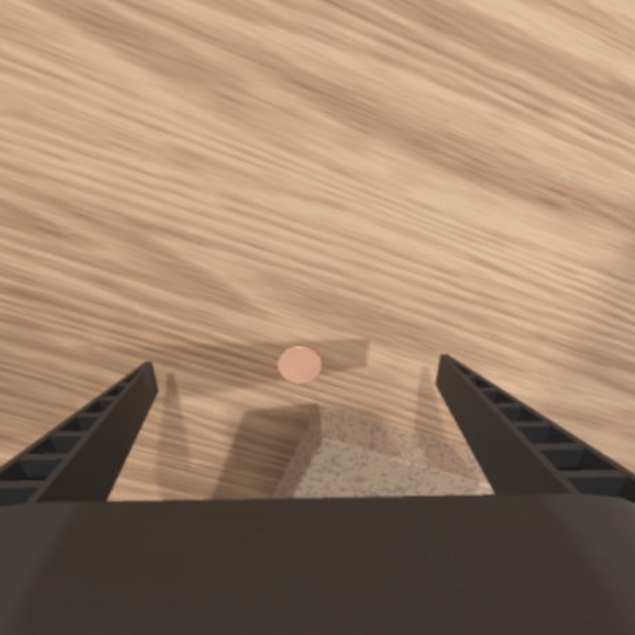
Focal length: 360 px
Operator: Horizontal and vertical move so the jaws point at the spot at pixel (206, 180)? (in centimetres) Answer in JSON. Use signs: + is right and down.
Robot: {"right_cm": -3.1, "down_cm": -6.7}
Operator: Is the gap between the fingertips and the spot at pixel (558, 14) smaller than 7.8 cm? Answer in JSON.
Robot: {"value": false}
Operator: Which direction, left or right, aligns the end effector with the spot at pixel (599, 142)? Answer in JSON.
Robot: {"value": "right"}
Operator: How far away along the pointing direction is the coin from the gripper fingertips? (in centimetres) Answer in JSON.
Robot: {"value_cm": 1.7}
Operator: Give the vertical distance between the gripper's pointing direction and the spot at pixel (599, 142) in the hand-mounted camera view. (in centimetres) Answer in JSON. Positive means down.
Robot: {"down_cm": -7.8}
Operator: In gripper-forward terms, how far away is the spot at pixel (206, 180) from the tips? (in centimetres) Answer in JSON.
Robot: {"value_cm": 1.8}
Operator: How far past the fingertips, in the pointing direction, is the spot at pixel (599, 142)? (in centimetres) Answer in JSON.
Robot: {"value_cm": 1.6}
